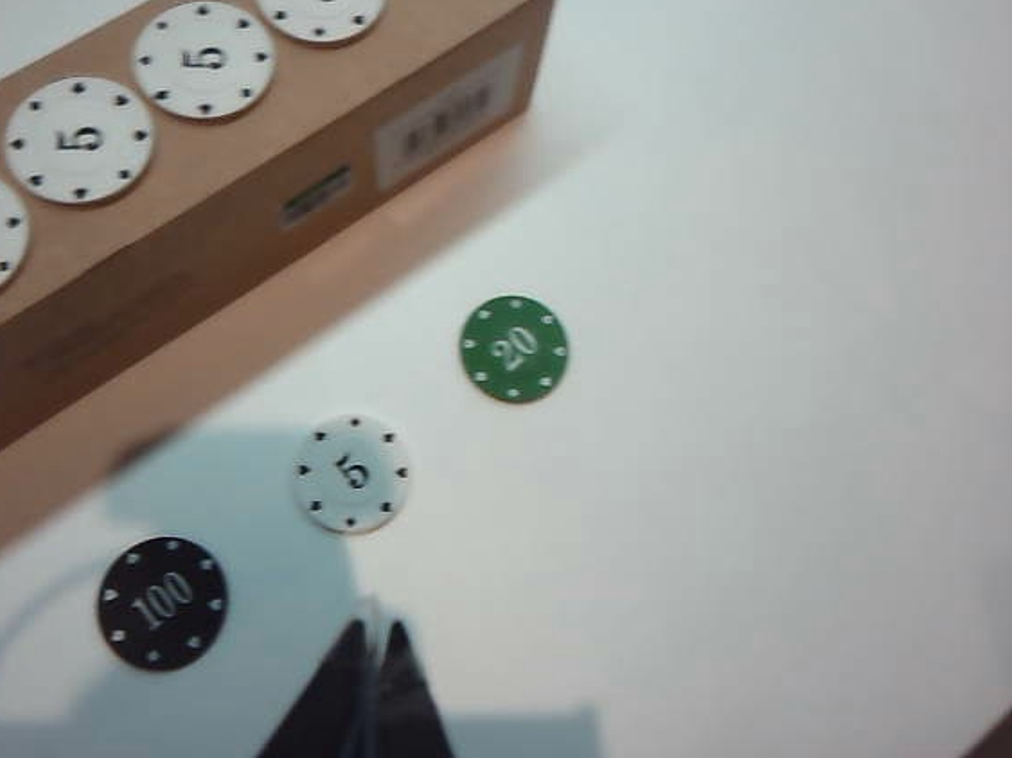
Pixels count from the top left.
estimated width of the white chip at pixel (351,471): 3.8 centimeters
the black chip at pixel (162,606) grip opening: 3.9 centimeters
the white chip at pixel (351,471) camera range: 26.9 centimeters
